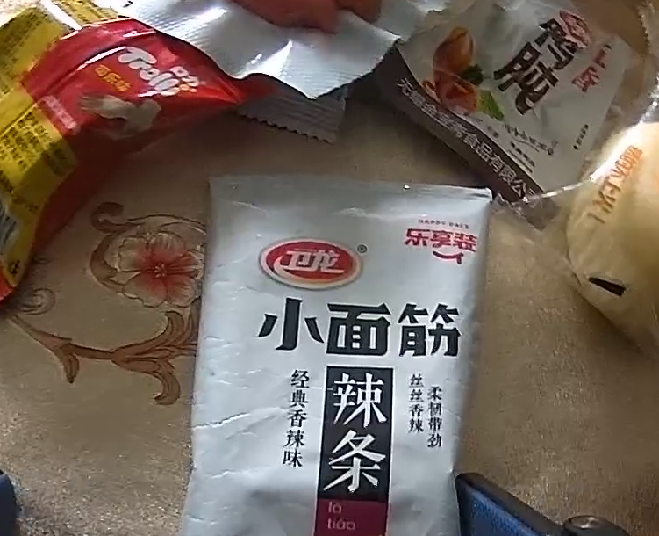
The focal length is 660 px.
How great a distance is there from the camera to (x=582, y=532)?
0.301ft

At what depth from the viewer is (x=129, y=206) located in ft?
0.54

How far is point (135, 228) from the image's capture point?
160mm

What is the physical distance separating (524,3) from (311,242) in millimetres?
110

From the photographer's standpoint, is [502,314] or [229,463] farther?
[502,314]

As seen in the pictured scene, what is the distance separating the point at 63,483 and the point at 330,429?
0.204 feet

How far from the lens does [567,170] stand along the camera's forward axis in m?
0.19

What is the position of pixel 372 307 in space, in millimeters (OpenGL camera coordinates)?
(10, -8, -144)

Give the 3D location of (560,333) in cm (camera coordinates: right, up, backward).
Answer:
(6.2, -1.6, -16.8)

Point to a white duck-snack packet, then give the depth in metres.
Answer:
(523,77), 0.187 metres

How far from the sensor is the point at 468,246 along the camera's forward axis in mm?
151

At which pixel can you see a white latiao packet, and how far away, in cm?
[334,385], 13.6 cm

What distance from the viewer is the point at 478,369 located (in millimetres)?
161

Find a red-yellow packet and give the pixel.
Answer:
[40, 126]

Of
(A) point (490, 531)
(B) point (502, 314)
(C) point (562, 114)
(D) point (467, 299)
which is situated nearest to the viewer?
(A) point (490, 531)

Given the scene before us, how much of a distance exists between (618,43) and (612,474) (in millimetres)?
143

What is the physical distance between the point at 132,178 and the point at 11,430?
72mm

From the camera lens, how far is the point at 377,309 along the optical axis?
144mm

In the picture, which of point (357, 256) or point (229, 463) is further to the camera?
point (357, 256)

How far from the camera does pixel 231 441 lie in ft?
0.42
